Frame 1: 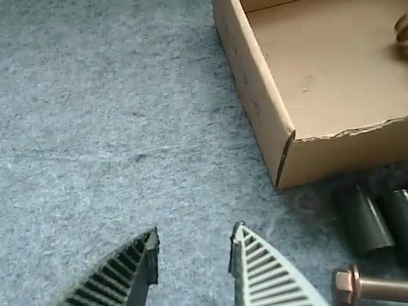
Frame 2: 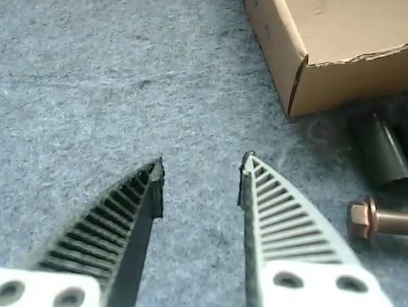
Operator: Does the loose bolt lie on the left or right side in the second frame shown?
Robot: right
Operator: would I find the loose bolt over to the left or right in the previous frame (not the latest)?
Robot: right
